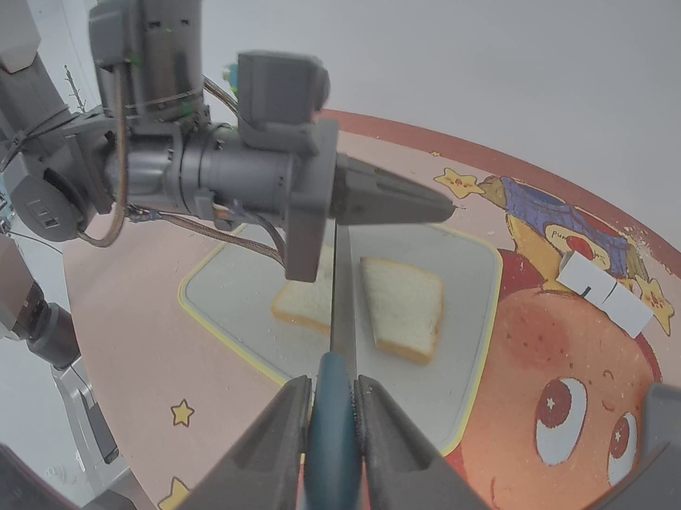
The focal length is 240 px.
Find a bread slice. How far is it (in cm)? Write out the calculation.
Location: (405, 297)
Edges: (368, 304), (441, 318)
Apparent size = sqrt((441 - 368)**2 + (318 - 304)**2) = 74 px
Actual size ~ 5.4 cm
Distance from the camera = focal length * actual size / apparent size = 240 * 5.4 / 74 = 17.5 cm
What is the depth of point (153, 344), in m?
0.175
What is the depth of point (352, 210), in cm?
13.0
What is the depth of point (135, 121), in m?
0.087
